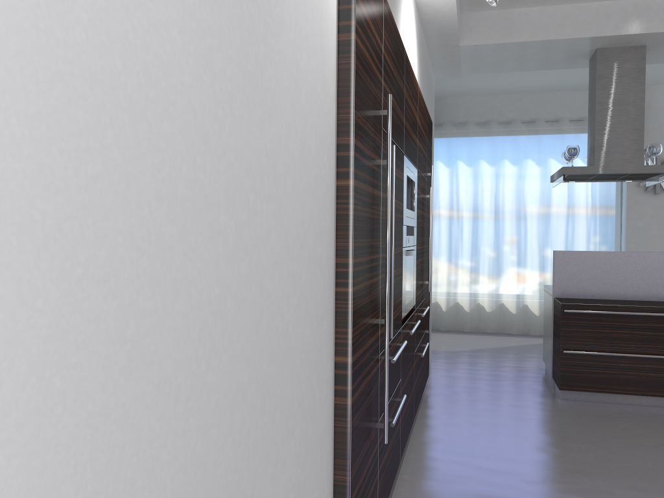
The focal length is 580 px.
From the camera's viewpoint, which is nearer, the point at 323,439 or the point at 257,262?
the point at 257,262

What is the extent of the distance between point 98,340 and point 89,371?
0.04m

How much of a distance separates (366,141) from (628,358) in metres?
3.86

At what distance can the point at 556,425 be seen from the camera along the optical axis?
4360 millimetres

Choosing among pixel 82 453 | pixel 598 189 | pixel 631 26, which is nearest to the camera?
pixel 82 453

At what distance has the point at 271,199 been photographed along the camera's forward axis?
1344 mm

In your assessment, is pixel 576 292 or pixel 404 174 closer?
pixel 404 174

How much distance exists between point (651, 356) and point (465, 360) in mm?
2162

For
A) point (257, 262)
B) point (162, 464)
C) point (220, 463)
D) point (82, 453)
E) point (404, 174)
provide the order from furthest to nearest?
point (404, 174) > point (257, 262) > point (220, 463) > point (162, 464) > point (82, 453)

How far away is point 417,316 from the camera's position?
424 centimetres

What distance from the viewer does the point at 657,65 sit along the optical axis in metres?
6.89

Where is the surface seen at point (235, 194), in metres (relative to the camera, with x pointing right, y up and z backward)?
(-0.19, 0.11, -1.14)

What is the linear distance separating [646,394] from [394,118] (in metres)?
3.59

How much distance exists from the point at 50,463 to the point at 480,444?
12.2 feet

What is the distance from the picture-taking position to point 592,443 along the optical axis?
3983 millimetres

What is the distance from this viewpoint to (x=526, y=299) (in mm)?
8362

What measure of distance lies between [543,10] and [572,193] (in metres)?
3.62

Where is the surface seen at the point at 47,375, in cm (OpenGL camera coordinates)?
(-32, -14, -64)

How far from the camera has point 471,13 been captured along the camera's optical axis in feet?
17.5

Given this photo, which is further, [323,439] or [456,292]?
[456,292]

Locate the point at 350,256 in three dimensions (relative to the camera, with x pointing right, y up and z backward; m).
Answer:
(0.06, -0.03, -1.96)

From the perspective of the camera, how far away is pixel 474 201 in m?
8.45

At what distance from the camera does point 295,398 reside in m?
1.55
